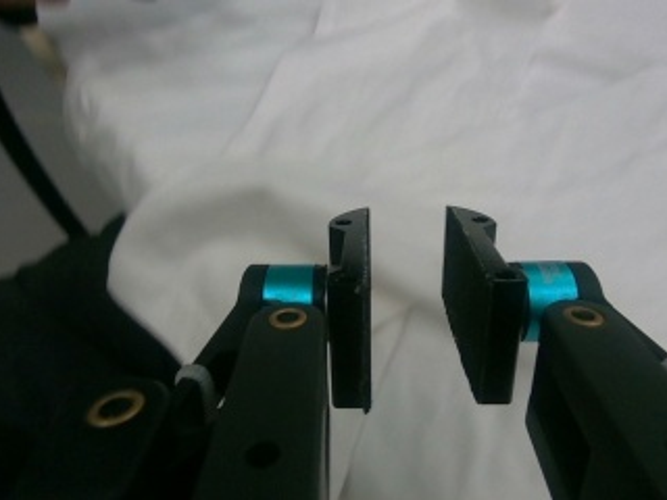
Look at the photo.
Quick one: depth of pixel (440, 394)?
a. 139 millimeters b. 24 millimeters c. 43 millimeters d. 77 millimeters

a

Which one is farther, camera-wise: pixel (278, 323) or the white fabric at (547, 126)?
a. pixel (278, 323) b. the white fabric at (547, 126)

b

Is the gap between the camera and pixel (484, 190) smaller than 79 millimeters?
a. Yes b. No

b

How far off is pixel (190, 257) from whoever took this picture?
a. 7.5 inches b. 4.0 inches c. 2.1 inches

a

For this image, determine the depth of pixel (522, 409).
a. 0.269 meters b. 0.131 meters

b

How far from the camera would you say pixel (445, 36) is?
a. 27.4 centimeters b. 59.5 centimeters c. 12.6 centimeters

a

